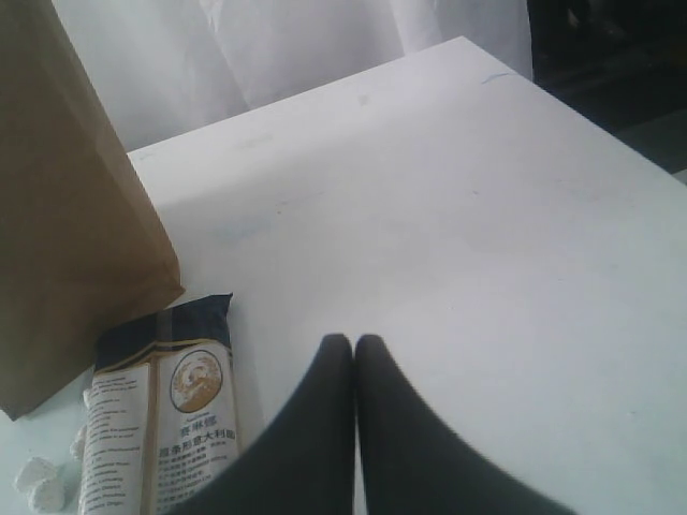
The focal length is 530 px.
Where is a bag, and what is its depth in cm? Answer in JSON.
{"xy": [89, 265], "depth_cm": 36.4}
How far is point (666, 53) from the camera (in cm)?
154.8
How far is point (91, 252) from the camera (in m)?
0.361
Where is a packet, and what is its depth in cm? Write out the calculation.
Pixel: (161, 439)
Edges: (90, 408), (234, 402)
Apparent size = √((234 − 90)² + (408 − 402)²) = 144 px
Physical size ≈ 8.2 cm
Depth = focal length × physical size / apparent size = 530 × 8.2 / 144 = 30.2 cm
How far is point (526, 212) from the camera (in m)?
0.391
